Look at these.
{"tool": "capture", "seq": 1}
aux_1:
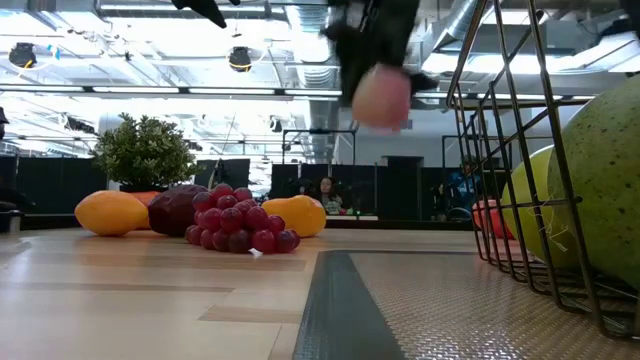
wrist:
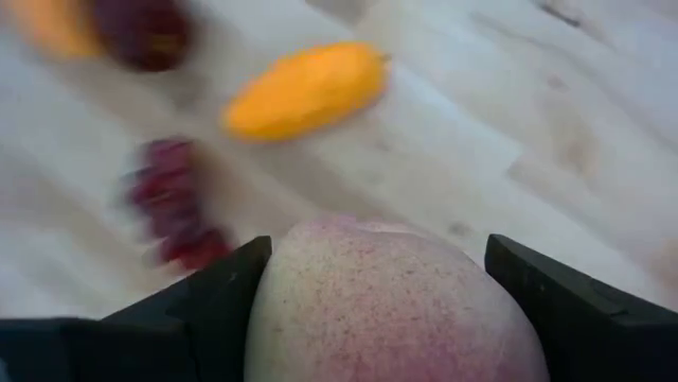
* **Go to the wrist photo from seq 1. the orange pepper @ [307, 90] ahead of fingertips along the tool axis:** 128 mm
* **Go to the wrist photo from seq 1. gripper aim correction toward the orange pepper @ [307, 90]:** left 32 mm / up 40 mm
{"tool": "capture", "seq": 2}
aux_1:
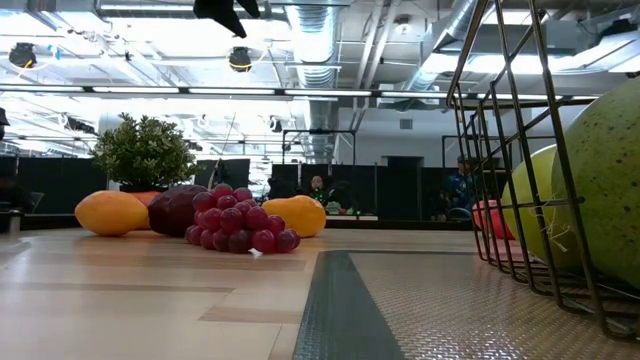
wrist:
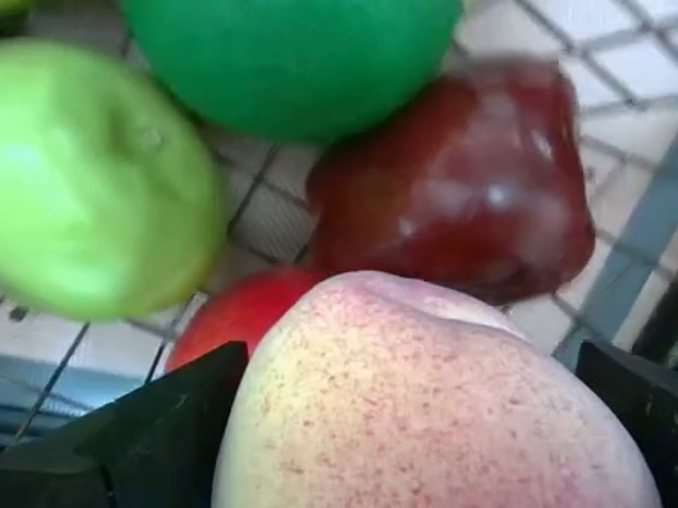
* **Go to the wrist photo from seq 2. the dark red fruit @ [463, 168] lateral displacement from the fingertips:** right 14 mm
